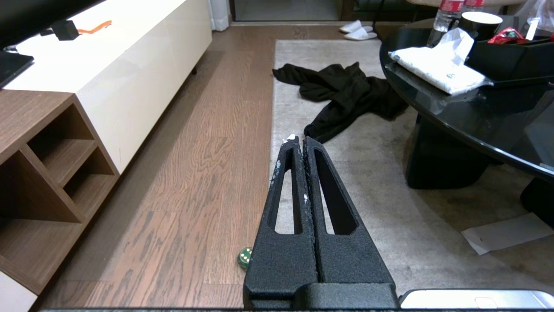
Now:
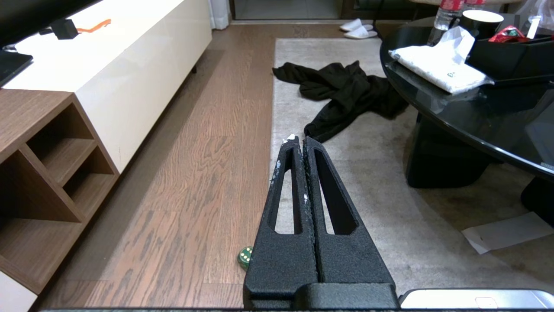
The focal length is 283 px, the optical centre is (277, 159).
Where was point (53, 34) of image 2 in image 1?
[53, 35]
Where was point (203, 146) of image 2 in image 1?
[203, 147]
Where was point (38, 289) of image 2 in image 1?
[38, 290]
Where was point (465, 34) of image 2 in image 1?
[464, 35]
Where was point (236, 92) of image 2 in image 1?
[236, 93]
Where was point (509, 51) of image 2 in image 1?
[508, 53]
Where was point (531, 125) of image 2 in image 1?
[530, 126]
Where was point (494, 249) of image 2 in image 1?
[494, 250]
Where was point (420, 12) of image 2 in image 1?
[420, 14]
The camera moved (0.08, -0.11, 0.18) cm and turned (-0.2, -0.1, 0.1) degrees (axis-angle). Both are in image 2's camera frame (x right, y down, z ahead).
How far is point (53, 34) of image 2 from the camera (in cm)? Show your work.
In image 1: (53, 35)
Lens distortion: small
With the camera's turn undone = (53, 35) rotated by (0.2, 0.1, -0.1) degrees = (53, 34)
Shift in x = 53 - 53 = 0 px, too small to triangulate
Estimated depth: about 91.5 cm
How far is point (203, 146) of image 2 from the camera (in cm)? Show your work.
In image 1: (203, 147)
Lens distortion: small
With the camera's turn undone = (203, 147) rotated by (0.2, 0.1, -0.1) degrees = (203, 146)
Shift in x = 203 - 203 = 0 px, too small to triangulate
Estimated depth: about 115.9 cm
